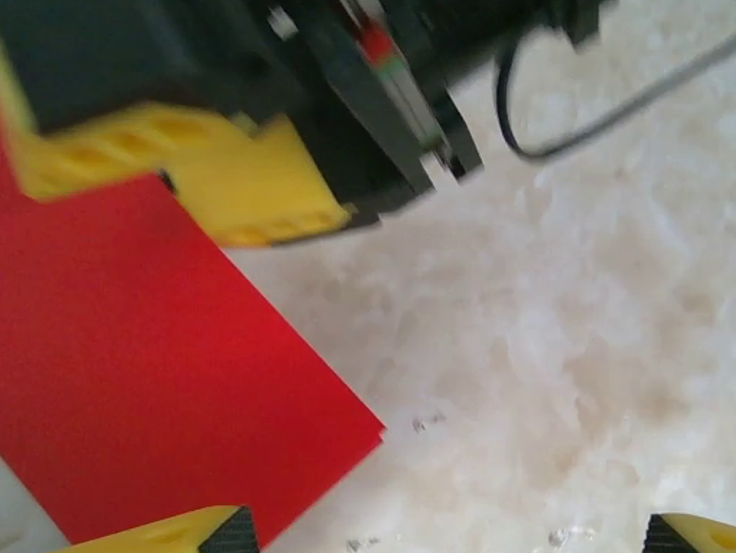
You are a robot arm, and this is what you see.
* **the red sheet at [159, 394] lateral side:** Left
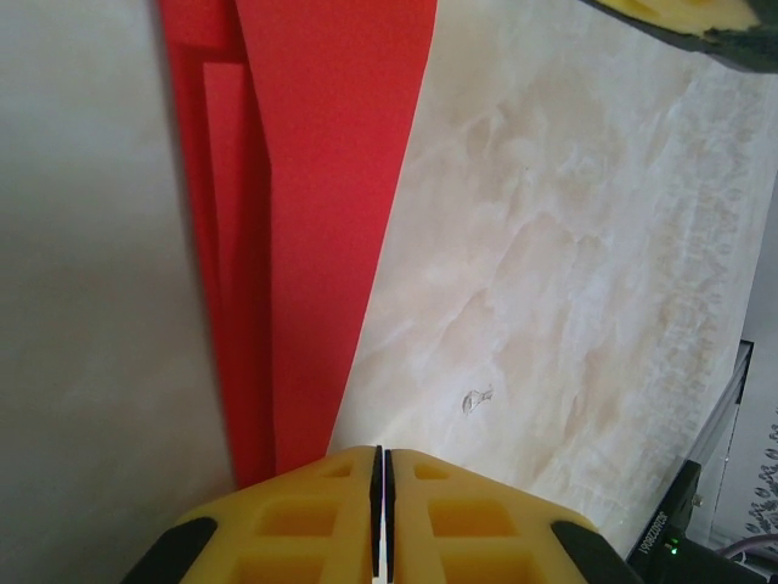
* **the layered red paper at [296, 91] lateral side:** Left
